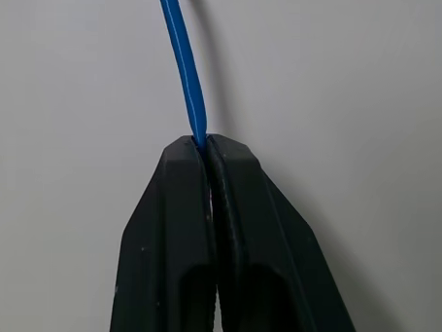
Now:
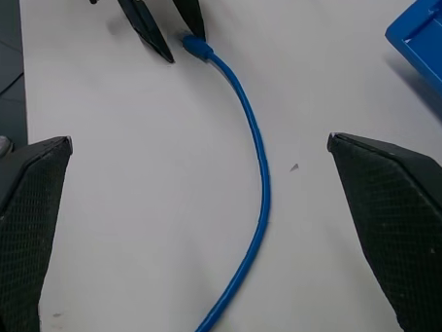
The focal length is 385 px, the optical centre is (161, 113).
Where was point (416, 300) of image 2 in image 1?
on the gripper
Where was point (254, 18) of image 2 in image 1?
out of view
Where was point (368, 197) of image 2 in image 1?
on the gripper
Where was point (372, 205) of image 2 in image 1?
on the gripper
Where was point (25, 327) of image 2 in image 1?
on the gripper
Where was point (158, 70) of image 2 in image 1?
out of view
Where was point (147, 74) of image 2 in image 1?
out of view
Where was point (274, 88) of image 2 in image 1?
out of view
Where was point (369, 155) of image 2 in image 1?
on the gripper
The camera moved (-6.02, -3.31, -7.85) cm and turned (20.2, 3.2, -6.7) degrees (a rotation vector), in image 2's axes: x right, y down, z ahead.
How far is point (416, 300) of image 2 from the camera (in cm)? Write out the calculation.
Match in image 1: it moves with the camera, so can't triangulate
Depth by eye ≈ 6.8 cm
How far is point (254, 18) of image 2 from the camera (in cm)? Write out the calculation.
Match in image 1: out of view, so can't triangulate
Depth by eye ≈ 31.4 cm
